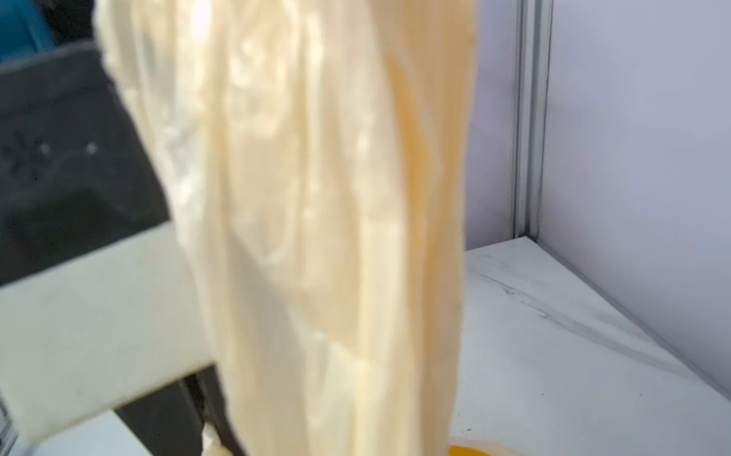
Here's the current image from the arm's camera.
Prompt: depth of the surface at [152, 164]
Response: 5.9 centimeters

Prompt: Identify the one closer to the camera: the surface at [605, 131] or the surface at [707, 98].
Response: The surface at [707, 98]

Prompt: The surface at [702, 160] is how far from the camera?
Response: 44.5 centimeters

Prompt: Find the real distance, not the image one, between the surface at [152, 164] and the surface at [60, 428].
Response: 3.6 centimeters

